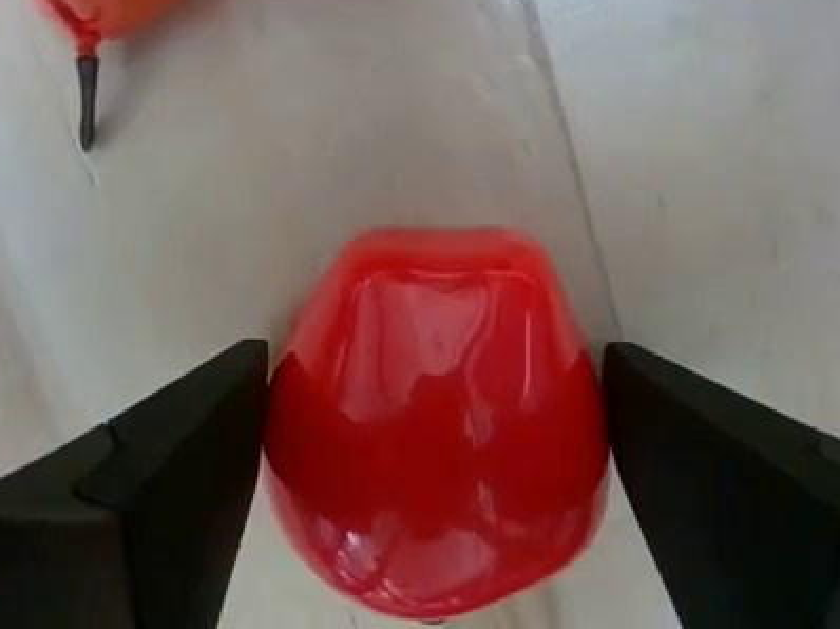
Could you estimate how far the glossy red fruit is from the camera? 3.6 inches
